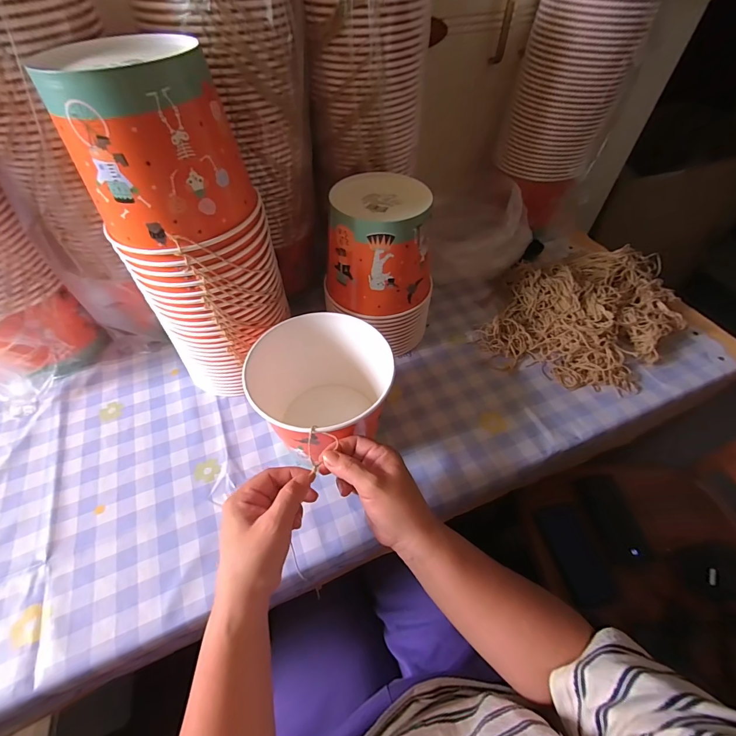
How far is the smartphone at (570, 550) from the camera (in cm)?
65.8
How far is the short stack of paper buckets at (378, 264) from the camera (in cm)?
53.0
